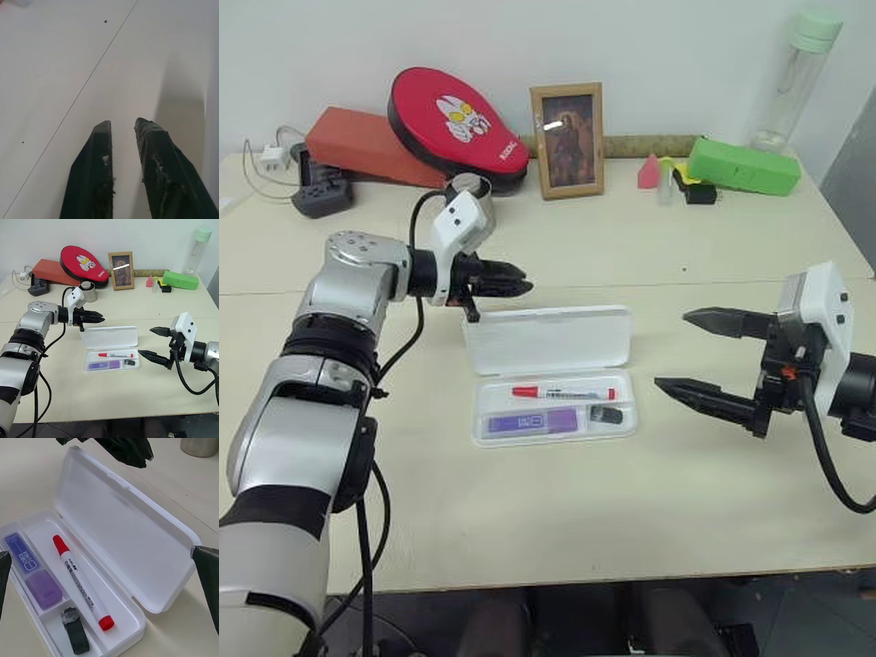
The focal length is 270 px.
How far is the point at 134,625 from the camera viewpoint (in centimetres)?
26.2

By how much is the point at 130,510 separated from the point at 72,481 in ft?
0.31

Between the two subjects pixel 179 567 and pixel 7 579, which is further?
pixel 179 567

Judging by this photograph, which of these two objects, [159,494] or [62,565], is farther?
[159,494]

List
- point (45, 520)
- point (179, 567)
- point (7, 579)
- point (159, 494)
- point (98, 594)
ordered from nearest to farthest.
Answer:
point (7, 579)
point (179, 567)
point (98, 594)
point (45, 520)
point (159, 494)

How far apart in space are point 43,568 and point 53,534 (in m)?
0.06

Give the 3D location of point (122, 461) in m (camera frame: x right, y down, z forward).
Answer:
(0.013, -0.094, 0.287)

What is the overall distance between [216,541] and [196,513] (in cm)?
5.5

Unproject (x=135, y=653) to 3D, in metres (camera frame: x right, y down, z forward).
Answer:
(0.022, 0.094, 0.246)

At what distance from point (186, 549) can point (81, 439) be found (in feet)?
0.56

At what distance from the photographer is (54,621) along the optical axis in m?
0.26

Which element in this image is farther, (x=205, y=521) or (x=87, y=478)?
(x=205, y=521)

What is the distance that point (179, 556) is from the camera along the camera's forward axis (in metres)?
0.23

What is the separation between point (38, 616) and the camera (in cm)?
25.6

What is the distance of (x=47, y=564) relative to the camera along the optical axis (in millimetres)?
298

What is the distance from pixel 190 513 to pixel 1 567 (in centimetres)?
34.2

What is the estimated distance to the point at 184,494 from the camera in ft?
1.38

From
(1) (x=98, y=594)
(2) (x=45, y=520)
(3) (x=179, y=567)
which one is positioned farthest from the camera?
(2) (x=45, y=520)

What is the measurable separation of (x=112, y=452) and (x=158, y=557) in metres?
0.12

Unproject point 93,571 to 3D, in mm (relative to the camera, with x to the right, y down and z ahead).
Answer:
(-18, 26, 298)

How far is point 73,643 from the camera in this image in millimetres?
237

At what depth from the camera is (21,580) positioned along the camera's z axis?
0.28 meters

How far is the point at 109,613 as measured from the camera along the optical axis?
0.27m
